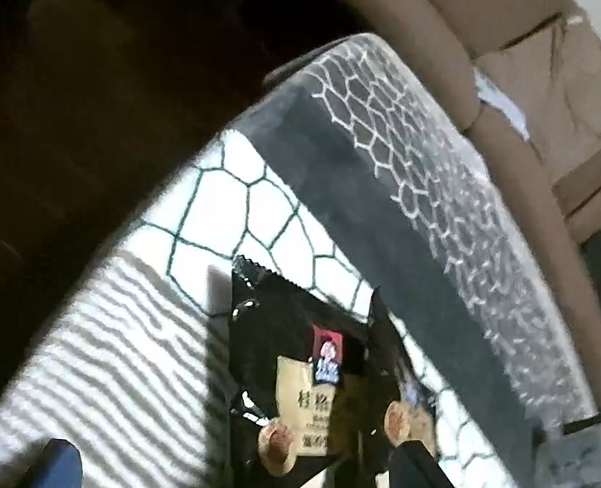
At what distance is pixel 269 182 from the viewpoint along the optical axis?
8.59 inches

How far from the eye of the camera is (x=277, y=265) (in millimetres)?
198

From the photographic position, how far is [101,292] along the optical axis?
0.430 ft

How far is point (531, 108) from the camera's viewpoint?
1.319 m

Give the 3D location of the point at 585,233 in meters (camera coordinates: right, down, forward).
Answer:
(1.132, -0.095, 1.516)

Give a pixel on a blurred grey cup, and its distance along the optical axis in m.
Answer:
(591, 451), 0.335 m

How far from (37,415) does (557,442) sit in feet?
1.512

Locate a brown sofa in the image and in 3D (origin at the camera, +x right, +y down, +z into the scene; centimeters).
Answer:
(418, 6), at (32.1, -62.4, 101.6)

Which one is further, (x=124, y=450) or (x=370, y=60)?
(x=370, y=60)

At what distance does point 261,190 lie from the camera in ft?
0.693

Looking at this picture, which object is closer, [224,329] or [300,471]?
[300,471]

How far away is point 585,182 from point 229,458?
69.96 inches

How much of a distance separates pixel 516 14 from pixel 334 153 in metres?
1.384

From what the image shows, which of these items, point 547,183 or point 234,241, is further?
point 547,183

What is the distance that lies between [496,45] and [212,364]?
1516 millimetres

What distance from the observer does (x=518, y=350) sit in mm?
428

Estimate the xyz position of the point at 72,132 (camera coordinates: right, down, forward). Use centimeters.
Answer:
(-34.2, -18.7, 61.7)

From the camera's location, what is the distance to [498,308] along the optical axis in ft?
1.370

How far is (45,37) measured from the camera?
0.652 m
